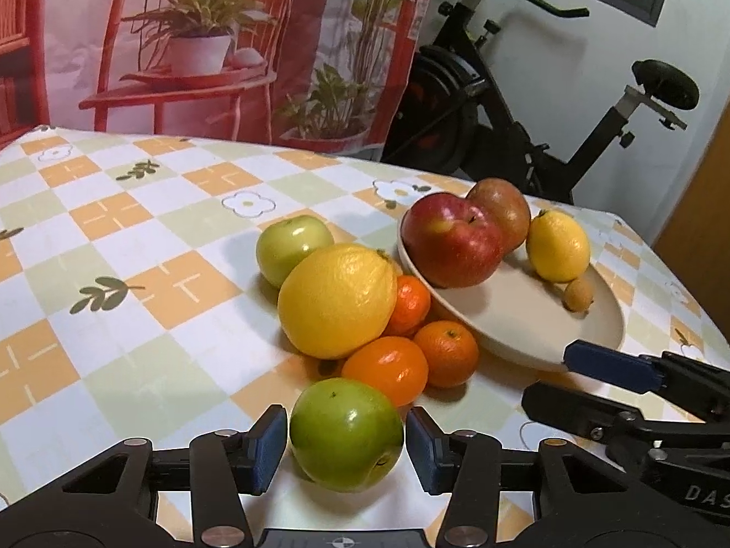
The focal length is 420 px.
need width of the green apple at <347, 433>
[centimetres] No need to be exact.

4

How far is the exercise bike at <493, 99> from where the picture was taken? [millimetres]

1028

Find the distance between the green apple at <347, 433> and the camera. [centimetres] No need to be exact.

13

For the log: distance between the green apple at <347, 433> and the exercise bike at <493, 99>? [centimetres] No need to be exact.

120

